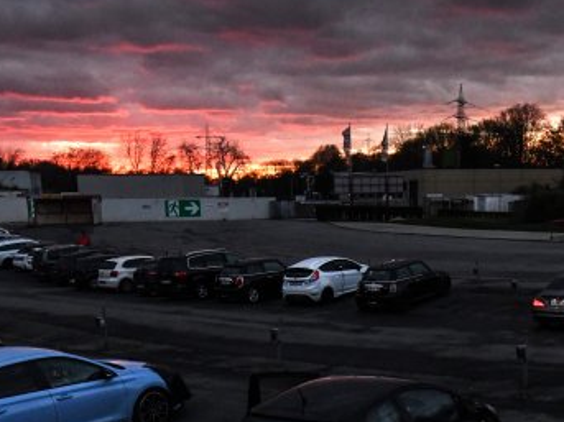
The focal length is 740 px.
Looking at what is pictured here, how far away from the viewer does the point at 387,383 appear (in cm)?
788

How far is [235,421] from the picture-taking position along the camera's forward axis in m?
11.7

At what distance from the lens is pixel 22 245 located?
3832cm

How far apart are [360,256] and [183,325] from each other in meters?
20.9

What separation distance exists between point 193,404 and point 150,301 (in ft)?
49.8

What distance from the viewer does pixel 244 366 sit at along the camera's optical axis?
16.1 metres

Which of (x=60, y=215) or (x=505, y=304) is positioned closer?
(x=505, y=304)

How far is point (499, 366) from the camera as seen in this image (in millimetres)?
15534

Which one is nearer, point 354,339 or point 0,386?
point 0,386

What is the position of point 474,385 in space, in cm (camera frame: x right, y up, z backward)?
(353, -324, -1398)

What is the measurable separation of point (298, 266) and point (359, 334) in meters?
5.92

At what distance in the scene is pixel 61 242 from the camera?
49.8m

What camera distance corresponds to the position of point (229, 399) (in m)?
13.1

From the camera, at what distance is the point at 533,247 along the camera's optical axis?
42.1 metres

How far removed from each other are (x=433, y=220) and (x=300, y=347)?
164ft

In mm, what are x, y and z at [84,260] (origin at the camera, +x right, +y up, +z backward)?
(-8533, -2131, -31174)

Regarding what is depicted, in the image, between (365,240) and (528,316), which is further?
(365,240)

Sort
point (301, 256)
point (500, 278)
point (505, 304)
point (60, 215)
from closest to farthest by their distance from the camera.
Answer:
point (505, 304), point (500, 278), point (301, 256), point (60, 215)

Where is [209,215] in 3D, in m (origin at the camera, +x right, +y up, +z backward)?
(-7.19, -0.51, -71.42)

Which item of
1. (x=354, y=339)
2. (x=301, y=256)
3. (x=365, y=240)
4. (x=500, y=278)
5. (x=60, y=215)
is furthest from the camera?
(x=60, y=215)

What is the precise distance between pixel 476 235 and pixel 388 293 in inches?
1201

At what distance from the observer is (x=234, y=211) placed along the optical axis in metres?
74.5

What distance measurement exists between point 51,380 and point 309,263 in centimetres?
1574
